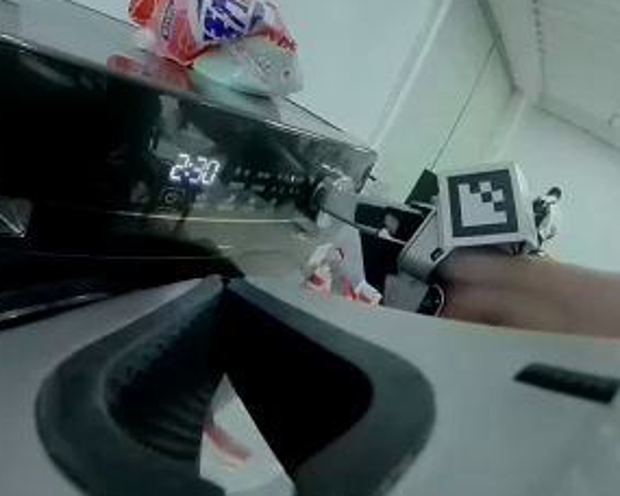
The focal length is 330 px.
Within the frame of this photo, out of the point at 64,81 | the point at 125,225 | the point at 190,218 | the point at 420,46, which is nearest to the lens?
the point at 64,81

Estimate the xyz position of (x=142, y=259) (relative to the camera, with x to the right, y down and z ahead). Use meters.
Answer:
(-0.130, 0.016, 0.247)

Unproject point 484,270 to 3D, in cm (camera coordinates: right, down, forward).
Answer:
(13.7, 2.4, 27.2)

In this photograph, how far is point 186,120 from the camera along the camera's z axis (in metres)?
0.193

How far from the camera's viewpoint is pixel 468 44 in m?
2.445

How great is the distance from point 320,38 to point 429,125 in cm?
184.5

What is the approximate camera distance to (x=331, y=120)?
1.585 meters

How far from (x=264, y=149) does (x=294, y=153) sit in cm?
4.2

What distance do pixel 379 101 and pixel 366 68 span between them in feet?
0.982

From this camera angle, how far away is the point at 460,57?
2447 millimetres

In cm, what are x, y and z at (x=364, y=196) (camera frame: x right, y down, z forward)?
(5.1, -4.6, 31.5)

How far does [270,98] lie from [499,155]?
5488 millimetres

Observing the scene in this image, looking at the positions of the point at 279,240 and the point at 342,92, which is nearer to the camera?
the point at 279,240

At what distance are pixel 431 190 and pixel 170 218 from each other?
2.500 metres

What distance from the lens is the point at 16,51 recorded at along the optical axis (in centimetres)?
9.8

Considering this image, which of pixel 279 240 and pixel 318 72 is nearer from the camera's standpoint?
pixel 279 240

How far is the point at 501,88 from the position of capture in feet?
12.335

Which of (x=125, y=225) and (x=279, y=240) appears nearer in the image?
(x=125, y=225)

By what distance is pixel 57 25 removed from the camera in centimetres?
15.7

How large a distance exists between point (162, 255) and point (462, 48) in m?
3.030

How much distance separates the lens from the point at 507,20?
261.3cm

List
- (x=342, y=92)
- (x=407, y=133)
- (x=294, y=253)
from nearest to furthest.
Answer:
(x=294, y=253), (x=342, y=92), (x=407, y=133)

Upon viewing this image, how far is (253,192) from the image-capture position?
0.931ft
